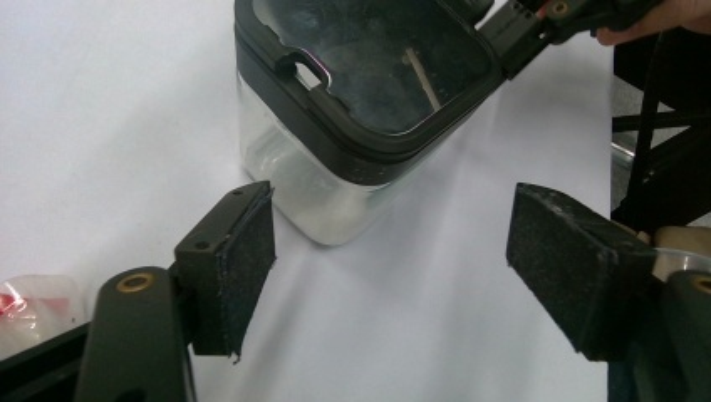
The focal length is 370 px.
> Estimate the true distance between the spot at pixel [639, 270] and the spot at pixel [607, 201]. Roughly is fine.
They're about 20 centimetres apart.
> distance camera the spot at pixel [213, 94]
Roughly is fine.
It's roughly 19 centimetres from the lens.
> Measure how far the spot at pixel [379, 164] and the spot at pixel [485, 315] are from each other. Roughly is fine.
Around 11 centimetres, point to point.
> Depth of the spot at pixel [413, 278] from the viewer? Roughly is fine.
It's roughly 18 centimetres from the lens.
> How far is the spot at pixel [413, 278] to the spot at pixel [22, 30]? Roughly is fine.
roughly 23 centimetres
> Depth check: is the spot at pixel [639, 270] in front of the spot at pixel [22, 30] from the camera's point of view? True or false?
true
